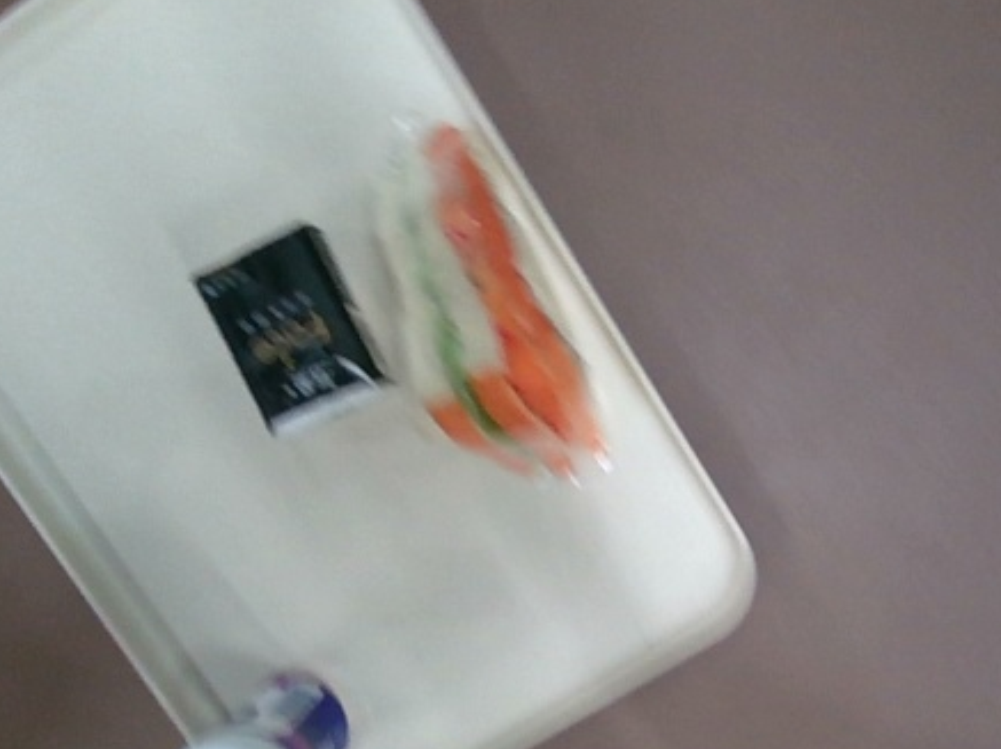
check: width of the black packet < 0.02 m?
Answer: no
How far is the tray located at column 195, row 92 from where the picture was taken in meters? Tell me briefly.
Answer: Estimated at 0.372 m.
